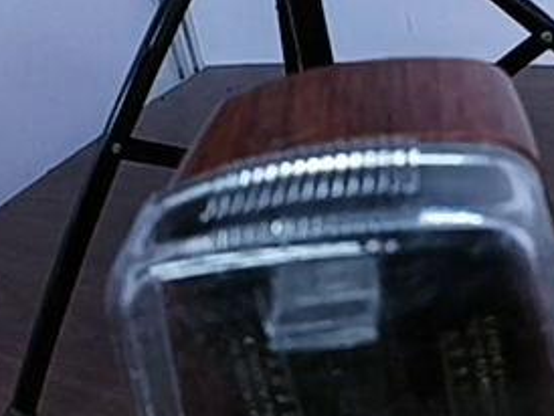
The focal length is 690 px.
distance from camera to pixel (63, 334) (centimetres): 41
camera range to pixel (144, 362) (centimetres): 6
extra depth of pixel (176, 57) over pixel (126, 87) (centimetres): 53
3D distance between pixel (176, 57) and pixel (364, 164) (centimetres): 83
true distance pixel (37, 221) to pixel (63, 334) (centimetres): 18
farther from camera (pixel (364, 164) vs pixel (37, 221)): pixel (37, 221)
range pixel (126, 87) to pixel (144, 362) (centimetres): 27
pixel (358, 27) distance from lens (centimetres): 70
